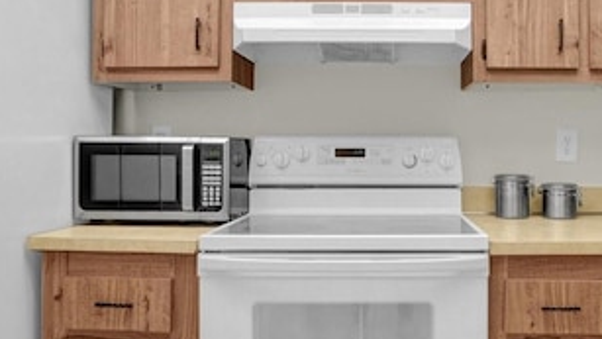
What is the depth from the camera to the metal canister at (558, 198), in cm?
234.6
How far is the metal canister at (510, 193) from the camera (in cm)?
235.4
